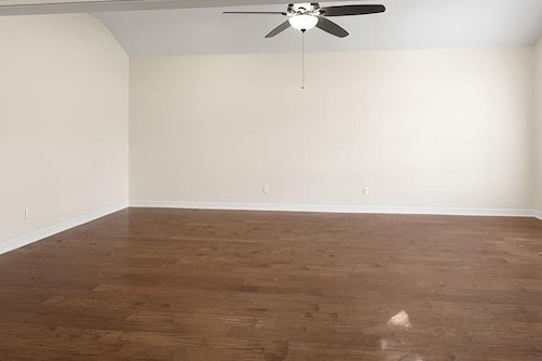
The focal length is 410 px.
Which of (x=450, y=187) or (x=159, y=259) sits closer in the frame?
(x=159, y=259)

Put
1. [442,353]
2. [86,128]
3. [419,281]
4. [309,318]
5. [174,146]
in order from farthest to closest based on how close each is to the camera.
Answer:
1. [174,146]
2. [86,128]
3. [419,281]
4. [309,318]
5. [442,353]

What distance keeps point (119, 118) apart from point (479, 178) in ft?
21.7

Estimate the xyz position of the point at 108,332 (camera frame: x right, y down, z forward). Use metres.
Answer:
(-1.04, 0.97, 2.66)

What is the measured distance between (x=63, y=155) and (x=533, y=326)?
19.4 ft

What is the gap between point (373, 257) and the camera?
14.5ft

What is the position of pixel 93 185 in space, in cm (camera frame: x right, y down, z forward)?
(-288, 9, 689)

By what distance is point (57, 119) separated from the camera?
588cm

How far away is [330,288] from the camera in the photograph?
11.4 ft

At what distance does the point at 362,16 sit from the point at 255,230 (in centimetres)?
369

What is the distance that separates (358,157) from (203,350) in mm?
5736

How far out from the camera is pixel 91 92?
6.79m

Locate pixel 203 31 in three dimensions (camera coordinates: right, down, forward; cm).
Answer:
(-114, -253, 725)

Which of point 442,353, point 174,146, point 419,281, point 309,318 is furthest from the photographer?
point 174,146

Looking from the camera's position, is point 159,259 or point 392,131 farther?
point 392,131

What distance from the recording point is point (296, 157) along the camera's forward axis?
7.76m

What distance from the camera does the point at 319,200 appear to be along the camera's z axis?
7716 mm

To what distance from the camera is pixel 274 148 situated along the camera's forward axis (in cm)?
781

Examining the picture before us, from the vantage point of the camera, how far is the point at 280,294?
3.33 meters

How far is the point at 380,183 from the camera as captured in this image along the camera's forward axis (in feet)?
24.6

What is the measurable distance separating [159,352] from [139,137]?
6352mm

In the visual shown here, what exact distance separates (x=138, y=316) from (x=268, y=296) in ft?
3.22

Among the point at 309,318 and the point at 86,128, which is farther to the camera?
the point at 86,128
